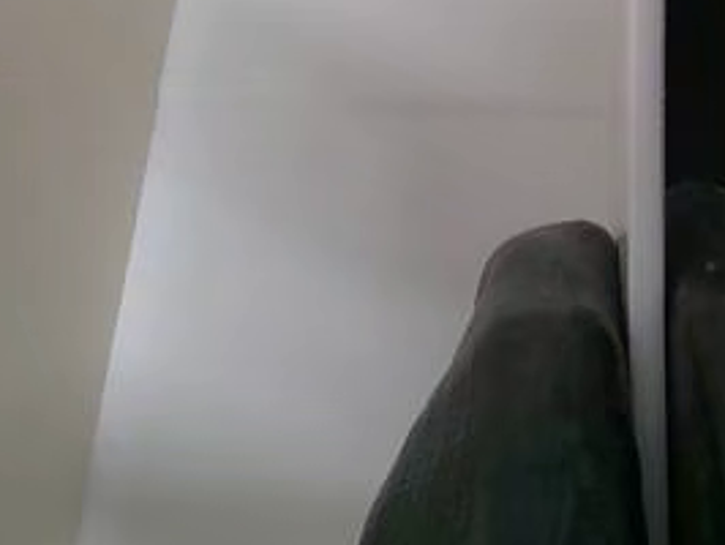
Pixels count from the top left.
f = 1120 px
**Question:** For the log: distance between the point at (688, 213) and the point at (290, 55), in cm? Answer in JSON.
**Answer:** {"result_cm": 11.0}

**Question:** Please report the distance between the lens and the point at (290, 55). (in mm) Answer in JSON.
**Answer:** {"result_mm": 179}

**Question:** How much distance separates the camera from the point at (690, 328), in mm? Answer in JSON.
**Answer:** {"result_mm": 71}

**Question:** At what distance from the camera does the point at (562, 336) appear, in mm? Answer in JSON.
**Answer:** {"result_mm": 69}

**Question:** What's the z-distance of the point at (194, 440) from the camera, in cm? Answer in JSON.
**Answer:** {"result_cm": 15.4}

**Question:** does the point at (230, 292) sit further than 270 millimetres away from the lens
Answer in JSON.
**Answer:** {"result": false}

